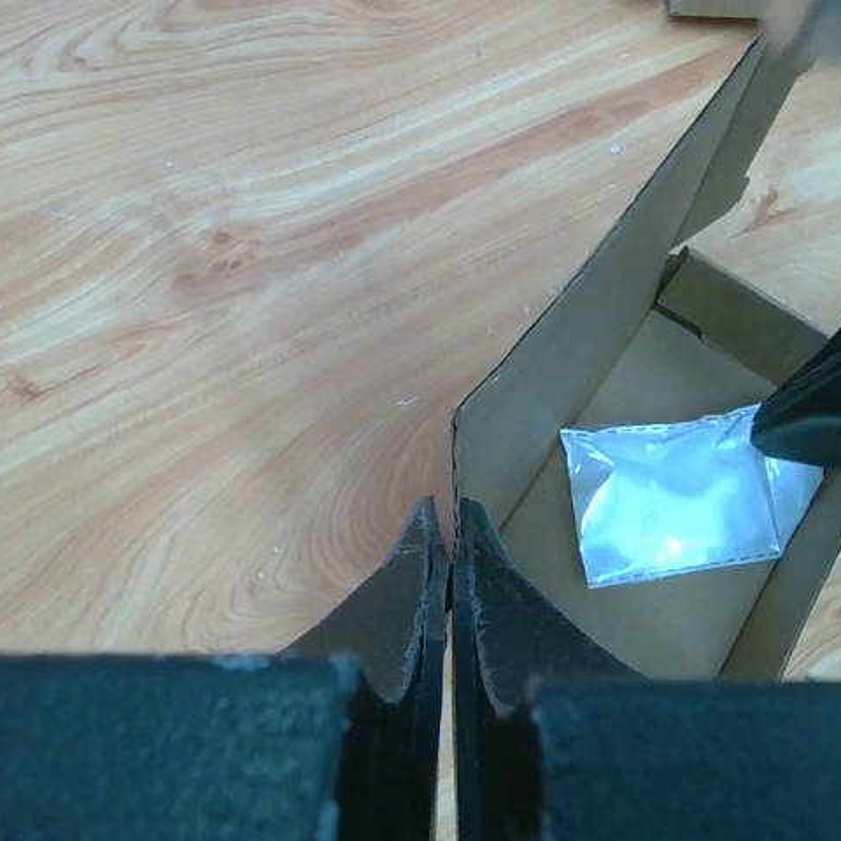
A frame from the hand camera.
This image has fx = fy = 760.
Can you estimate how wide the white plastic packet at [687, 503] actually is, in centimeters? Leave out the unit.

4.5

